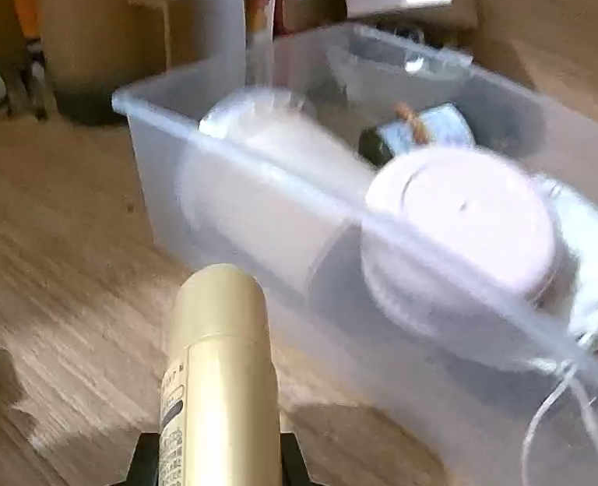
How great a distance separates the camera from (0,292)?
0.181m

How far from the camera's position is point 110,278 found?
19.3 cm

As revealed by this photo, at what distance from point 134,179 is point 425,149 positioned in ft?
0.539

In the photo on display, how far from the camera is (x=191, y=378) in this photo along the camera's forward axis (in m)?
0.090

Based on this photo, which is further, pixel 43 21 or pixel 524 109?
pixel 43 21

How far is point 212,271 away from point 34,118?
0.277 meters

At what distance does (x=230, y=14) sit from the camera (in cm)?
28.6

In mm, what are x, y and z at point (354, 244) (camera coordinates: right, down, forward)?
(14, 0, 122)

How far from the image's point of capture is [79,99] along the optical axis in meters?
0.283

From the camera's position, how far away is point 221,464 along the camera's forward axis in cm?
7.4

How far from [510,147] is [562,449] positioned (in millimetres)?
170

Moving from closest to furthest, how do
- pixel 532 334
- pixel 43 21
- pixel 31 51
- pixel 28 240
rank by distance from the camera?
pixel 532 334
pixel 28 240
pixel 43 21
pixel 31 51

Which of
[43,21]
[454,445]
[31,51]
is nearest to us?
[454,445]

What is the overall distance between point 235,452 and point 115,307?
0.123 m

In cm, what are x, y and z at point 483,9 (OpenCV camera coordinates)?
(14.0, -17.4, 30.6)

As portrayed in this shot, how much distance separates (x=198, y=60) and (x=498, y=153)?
8.14 inches

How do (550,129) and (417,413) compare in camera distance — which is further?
(550,129)

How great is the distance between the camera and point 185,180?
16.4 centimetres

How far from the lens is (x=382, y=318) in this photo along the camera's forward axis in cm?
13.0

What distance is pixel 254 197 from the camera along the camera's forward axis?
142 mm

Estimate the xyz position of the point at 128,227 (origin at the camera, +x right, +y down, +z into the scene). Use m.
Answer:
(-0.080, -0.009, 0.220)

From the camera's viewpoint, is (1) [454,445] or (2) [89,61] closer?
(1) [454,445]
